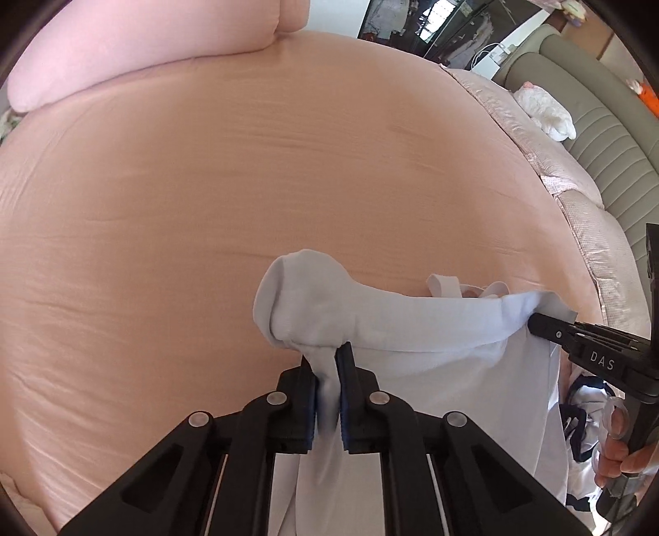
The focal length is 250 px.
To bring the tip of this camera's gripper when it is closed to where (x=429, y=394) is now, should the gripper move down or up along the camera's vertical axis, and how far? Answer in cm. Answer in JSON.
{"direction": "down", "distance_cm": 4.4}

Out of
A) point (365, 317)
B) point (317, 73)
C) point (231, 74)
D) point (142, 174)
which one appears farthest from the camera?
point (317, 73)

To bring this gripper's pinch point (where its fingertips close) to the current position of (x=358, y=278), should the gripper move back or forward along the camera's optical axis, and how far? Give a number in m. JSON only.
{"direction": "forward", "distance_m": 0.063}

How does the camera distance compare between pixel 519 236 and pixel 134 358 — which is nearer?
pixel 134 358

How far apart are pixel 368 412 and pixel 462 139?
0.478 metres

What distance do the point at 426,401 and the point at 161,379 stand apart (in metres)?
0.181

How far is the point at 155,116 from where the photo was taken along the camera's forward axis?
238 mm

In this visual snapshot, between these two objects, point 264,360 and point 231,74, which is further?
point 231,74

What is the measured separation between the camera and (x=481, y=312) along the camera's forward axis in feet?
0.528

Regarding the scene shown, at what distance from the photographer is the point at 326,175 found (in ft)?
0.774

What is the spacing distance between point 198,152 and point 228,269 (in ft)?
0.489

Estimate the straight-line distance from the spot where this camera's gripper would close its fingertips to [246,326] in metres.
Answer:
0.062

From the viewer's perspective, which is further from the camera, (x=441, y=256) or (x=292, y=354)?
(x=441, y=256)

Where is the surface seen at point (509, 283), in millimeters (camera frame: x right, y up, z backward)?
(209, -2, -234)

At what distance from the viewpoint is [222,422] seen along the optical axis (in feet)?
0.226

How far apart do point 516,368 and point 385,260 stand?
0.167 meters

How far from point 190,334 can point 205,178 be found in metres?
0.146

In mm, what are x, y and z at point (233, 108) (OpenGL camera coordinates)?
(-123, 230, -264)

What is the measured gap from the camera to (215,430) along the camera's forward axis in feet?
0.214

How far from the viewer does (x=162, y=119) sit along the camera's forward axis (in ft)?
0.773

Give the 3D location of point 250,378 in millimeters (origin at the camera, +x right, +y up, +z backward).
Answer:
(-48, -61, -148)

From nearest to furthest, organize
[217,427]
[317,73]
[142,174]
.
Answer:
[217,427] < [142,174] < [317,73]

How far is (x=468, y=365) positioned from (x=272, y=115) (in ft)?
1.126

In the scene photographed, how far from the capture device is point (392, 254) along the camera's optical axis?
211 mm

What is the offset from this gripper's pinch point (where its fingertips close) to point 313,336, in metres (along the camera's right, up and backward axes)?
(-0.005, 0.010, 0.020)

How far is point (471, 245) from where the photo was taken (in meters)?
0.241

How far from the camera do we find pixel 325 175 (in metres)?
0.235
